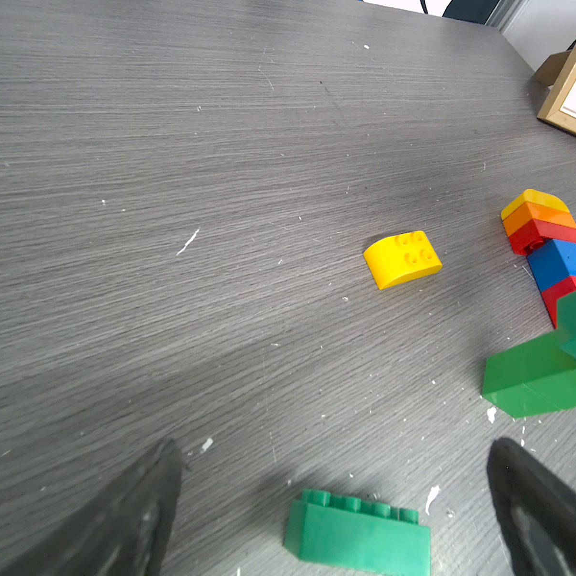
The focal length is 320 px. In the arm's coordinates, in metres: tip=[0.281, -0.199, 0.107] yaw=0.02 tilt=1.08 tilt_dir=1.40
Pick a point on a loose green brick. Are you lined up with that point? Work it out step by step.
Loose green brick: pixel (357, 536)
Where the gripper would land, going straight down: (269, 476)
Offset right in the image ≈ 0.035 m
Offset up in the image ≈ -0.023 m
Image right, in the arm's axes = (cos(yaw), sin(yaw)) = (cos(0.02), sin(0.02)) = (1.000, 0.020)
Image up, in the arm's axes = (-sin(yaw), cos(yaw)) = (-0.020, 1.000)
Move = offset right × image right + offset up × image up = 0.035 × (1.000, 0.020) + (-0.023) × (-0.020, 1.000) = (0.035, -0.022) m
New position = tip + move = (0.281, -0.199) + (0.035, -0.022) = (0.316, -0.221) m
Length of the move = √(0.035² + (-0.022)²) = 0.041 m
Lined up (within 0.02 m)? 0.041 ≥ 0.02, so no
